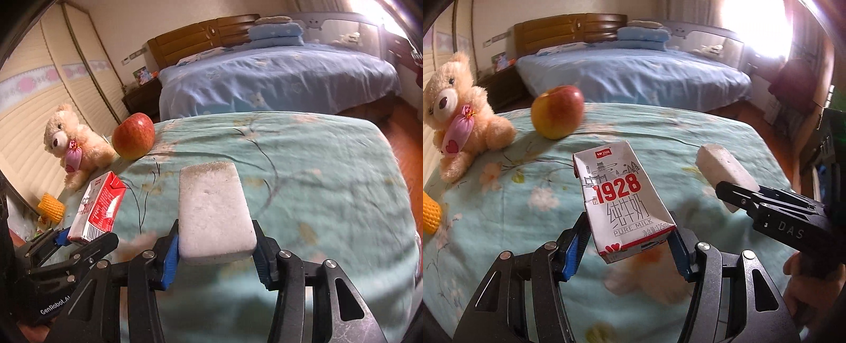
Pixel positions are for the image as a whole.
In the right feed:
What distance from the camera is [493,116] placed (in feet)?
0.696

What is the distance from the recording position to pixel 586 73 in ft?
1.221

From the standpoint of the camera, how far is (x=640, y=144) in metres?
0.241

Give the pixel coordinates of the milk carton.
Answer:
(624, 201)

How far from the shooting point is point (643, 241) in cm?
8.5

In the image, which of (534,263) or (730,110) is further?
(730,110)

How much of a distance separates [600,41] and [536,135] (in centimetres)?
247.7

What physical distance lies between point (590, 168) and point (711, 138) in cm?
24.0

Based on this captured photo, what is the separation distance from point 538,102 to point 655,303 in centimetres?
28.3

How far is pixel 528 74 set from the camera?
81.0 centimetres

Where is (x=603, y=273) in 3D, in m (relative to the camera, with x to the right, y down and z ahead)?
(-0.021, 0.089, 0.124)

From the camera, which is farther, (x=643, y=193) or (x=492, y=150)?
(x=492, y=150)

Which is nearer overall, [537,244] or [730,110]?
[537,244]

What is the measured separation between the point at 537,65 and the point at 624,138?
83.3cm

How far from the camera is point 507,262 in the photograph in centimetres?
5.7

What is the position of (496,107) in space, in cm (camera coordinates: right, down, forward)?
(-150.2, -76.2, 131.1)

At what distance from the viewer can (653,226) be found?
0.089 metres

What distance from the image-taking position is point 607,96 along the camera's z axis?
0.365 metres
